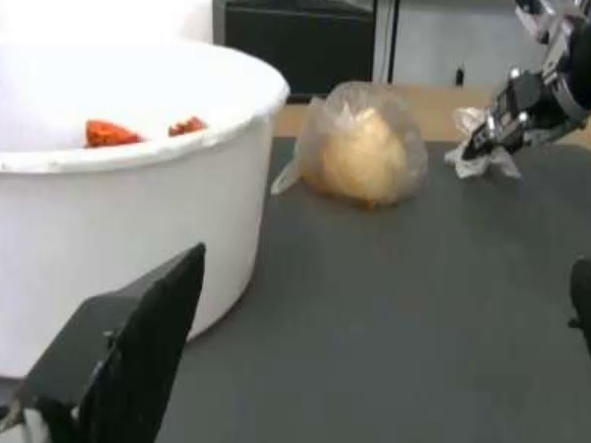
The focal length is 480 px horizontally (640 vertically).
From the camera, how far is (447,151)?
533 millimetres

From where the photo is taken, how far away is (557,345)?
26.7 centimetres

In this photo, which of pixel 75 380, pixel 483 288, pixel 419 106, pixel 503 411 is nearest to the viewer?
pixel 75 380

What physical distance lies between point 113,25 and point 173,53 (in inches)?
17.36

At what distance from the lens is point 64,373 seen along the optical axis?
0.081 meters

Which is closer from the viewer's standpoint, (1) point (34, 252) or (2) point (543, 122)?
(1) point (34, 252)

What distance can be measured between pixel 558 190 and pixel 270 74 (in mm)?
318

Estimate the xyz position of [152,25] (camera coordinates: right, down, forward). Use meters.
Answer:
(-0.211, -0.220, 0.767)

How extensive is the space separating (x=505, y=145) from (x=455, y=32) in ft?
10.666

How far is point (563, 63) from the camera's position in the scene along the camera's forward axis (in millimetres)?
368

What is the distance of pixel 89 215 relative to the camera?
7.73 inches

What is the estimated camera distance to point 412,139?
0.418m

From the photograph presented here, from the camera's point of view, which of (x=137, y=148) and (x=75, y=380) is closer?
(x=75, y=380)

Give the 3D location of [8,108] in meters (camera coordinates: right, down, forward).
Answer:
(-0.190, -0.055, 0.347)

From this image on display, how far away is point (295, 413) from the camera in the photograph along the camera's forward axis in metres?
0.224

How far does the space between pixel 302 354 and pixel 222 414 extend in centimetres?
5.3

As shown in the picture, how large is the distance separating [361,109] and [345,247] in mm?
107

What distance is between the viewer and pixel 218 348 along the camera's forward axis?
0.257 m

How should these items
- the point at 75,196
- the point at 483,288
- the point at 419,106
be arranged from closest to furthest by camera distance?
the point at 75,196, the point at 483,288, the point at 419,106

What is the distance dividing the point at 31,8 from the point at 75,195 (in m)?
0.666

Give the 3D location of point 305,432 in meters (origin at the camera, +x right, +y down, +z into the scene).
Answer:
(0.005, 0.072, 0.214)

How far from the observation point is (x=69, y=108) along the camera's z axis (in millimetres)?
371

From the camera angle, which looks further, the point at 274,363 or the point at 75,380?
the point at 274,363
